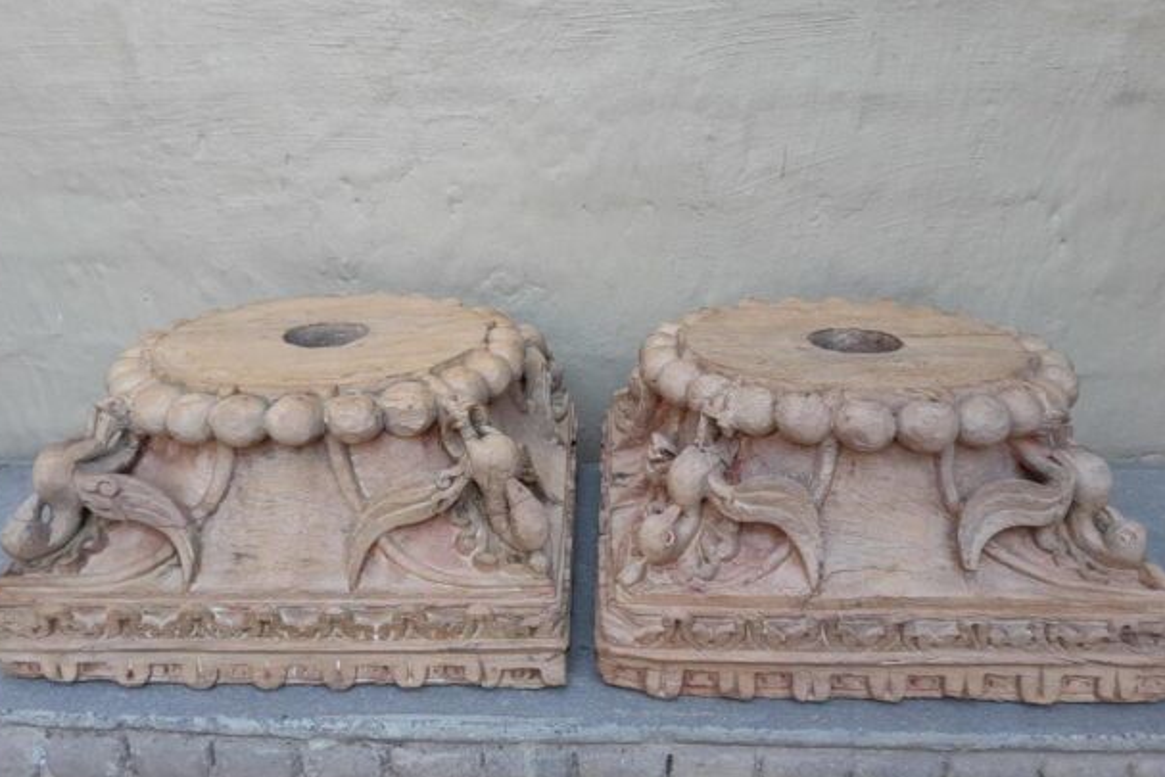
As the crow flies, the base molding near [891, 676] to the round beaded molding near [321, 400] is 41.8 cm.
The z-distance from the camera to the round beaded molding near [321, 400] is 90.3 cm.
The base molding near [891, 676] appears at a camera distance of 88.8 cm.
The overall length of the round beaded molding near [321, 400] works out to 28.2 cm.
